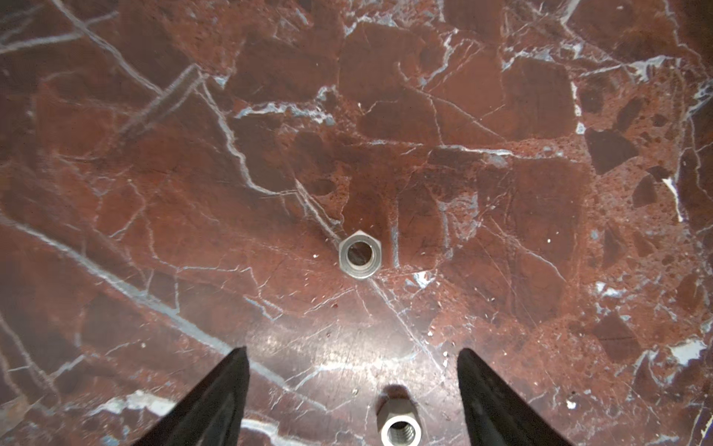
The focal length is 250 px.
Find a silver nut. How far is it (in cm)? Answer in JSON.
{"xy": [360, 248], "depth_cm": 14.9}
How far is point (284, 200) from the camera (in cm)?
14.6
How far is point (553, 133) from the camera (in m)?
0.14
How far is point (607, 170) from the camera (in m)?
0.15
